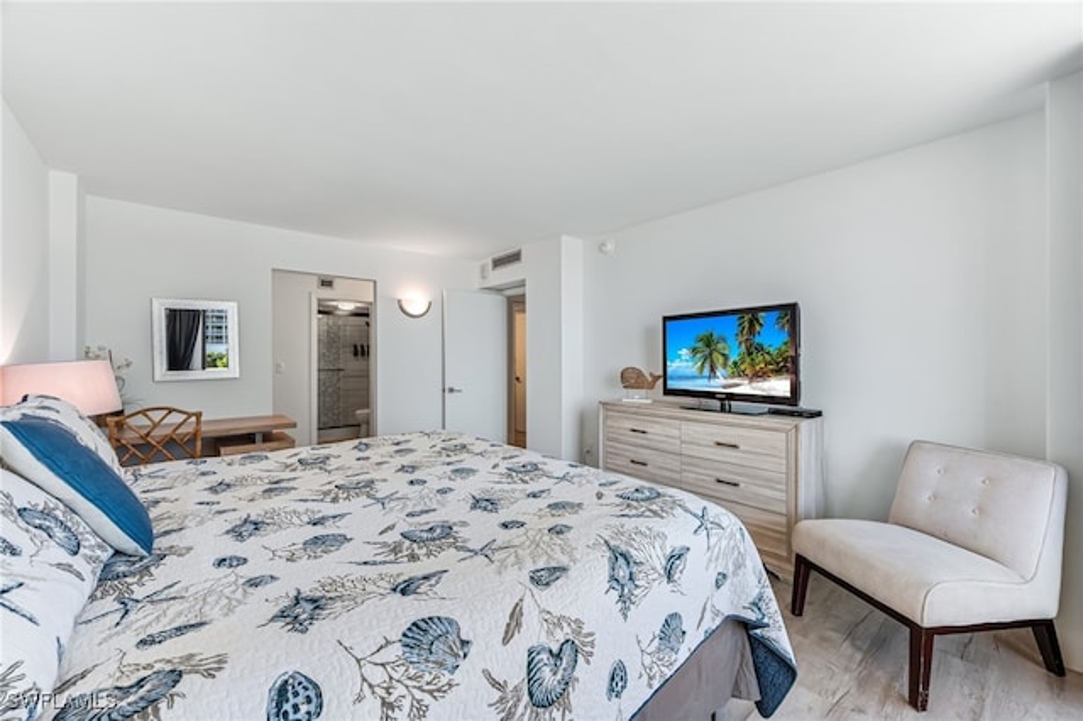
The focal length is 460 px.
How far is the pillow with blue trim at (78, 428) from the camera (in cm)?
147.0
